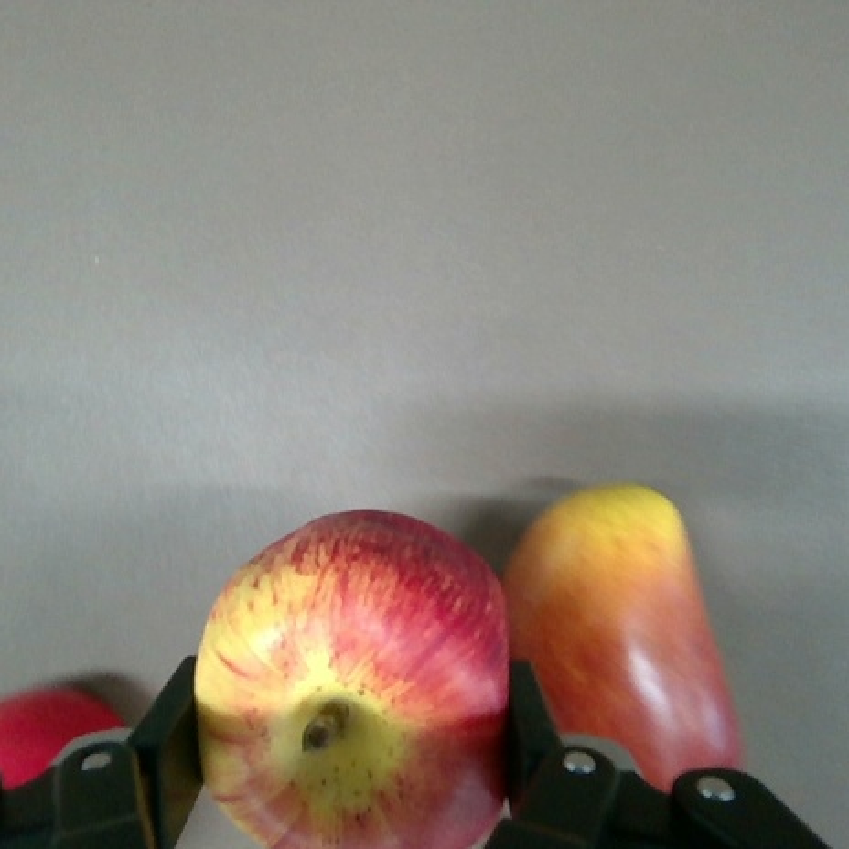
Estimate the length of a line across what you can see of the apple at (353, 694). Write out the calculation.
Physical size ≈ 5.9 cm
Opposite edges: (196, 694), (505, 694)
Size in the image = 505 - 196 = 309 px
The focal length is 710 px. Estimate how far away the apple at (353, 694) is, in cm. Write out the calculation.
Depth = focal length · physical size / size in the image = 710 · 5.9 / 309 = 13.6 cm
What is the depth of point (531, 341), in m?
0.241
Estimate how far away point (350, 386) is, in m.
0.248
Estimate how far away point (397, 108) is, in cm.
24.6
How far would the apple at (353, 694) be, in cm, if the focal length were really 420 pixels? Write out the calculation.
Depth = focal length · physical size / size in the image = 420 · 5.9 / 309 = 8.0 cm
